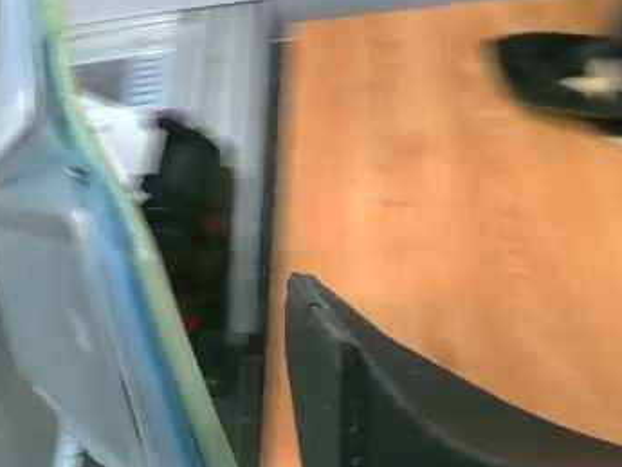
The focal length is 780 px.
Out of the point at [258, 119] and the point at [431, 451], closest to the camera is the point at [431, 451].
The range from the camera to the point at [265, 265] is 608 mm.
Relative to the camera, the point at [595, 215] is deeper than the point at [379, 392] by 503 mm.
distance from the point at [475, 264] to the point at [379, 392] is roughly 504 mm
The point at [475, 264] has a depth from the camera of 584 mm.
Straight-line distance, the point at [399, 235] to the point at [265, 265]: 103 mm.
